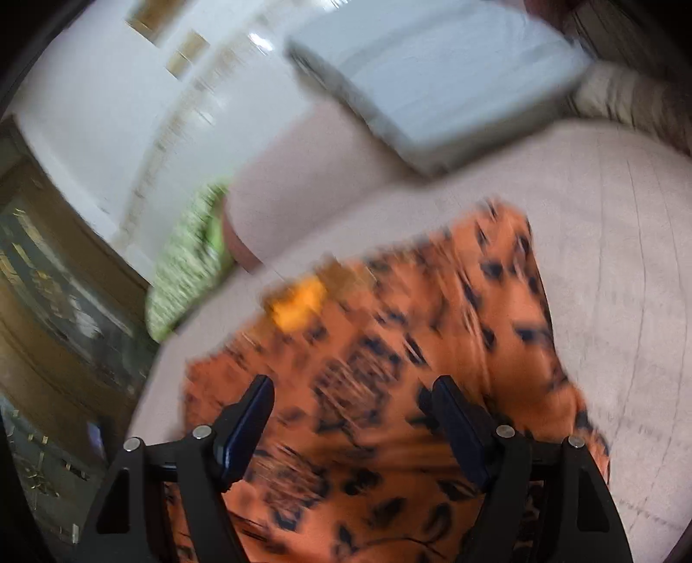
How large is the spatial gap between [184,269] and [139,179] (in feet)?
2.322

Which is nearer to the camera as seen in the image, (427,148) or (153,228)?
(427,148)

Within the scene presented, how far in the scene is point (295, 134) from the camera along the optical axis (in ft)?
1.619

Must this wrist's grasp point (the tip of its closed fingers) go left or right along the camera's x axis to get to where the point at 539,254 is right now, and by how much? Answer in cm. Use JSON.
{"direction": "right", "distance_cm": 14.2}

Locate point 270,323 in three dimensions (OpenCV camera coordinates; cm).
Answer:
(-10.9, 2.6, 35.1)

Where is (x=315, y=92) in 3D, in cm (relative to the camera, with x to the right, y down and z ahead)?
(-10.2, -62.5, 60.0)

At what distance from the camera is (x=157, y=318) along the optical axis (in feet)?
2.585

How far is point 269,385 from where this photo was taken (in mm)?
104

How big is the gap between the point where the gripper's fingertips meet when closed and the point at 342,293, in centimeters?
15.7

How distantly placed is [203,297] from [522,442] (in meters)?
0.834

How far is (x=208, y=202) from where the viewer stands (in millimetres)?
763

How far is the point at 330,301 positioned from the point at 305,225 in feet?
1.080

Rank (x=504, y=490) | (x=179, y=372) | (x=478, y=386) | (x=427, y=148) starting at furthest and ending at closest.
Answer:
(x=179, y=372) > (x=427, y=148) > (x=478, y=386) > (x=504, y=490)

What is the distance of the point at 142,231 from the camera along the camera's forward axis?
1.073 meters

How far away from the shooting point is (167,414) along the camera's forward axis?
0.443m

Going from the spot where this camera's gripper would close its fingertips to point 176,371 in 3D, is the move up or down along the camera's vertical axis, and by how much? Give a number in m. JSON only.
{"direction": "down", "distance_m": 0.145}

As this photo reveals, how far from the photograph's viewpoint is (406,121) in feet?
0.864

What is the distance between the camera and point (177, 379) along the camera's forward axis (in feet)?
1.759

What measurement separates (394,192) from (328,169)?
0.146 m

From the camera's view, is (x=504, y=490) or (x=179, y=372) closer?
(x=504, y=490)

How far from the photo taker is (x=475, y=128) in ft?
0.792

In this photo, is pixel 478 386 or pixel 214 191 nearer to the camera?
pixel 478 386

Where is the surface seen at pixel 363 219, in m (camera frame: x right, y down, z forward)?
(0.022, -0.137, 0.417)

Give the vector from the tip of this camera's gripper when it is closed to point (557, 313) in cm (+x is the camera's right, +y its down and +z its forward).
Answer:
(12.9, -3.1, 0.1)

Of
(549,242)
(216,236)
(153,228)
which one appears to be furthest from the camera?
(153,228)

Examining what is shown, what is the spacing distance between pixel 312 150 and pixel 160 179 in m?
0.874
